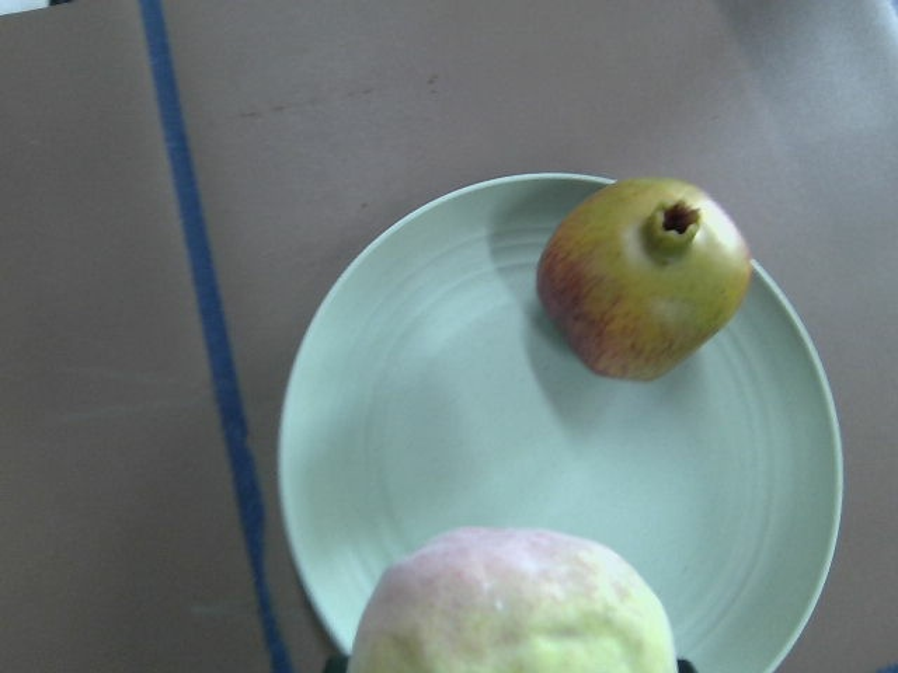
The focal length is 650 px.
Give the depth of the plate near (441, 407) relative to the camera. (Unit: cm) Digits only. 27.7
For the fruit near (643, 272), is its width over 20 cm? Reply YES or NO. NO
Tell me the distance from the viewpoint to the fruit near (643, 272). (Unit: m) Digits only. 0.227
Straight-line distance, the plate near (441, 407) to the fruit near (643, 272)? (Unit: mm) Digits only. 102
